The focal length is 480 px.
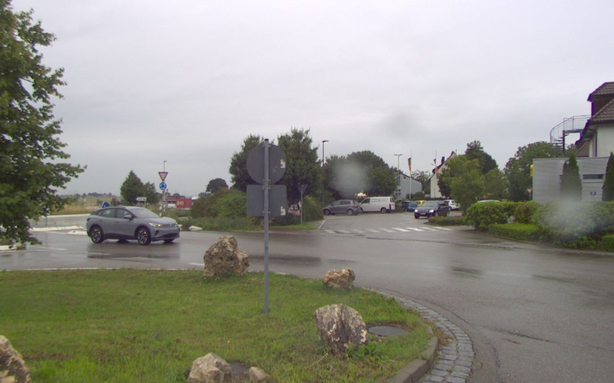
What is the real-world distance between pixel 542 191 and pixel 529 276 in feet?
76.4

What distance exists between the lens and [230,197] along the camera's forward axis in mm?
36011

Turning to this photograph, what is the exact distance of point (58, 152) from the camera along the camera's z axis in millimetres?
8192

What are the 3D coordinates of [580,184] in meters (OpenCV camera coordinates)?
(15.17, -0.35, 28.35)

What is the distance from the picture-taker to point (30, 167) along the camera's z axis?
7.47 m

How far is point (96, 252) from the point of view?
16.6m

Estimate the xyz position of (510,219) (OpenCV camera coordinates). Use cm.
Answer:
(1042, 140, 2585)

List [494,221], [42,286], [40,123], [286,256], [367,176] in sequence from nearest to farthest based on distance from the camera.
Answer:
[40,123] → [42,286] → [286,256] → [494,221] → [367,176]

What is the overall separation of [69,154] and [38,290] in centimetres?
278

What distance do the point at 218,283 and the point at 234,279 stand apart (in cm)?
38

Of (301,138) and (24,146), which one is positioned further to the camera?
(301,138)

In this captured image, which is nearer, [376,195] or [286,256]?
[286,256]

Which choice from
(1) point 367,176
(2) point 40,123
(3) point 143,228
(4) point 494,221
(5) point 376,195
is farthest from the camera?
(1) point 367,176

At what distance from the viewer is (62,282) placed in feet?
33.5

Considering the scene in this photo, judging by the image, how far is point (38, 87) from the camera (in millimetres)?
8030

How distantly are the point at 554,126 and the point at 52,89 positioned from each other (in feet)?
132

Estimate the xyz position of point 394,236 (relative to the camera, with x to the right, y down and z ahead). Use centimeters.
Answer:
(401, 205, 2273)

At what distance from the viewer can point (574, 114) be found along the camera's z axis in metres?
39.6

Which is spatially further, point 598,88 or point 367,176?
point 367,176

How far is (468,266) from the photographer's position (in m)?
12.5

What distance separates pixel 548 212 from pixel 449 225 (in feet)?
29.0

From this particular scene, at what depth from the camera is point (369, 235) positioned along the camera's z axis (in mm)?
23737

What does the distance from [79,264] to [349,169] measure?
46.4 metres
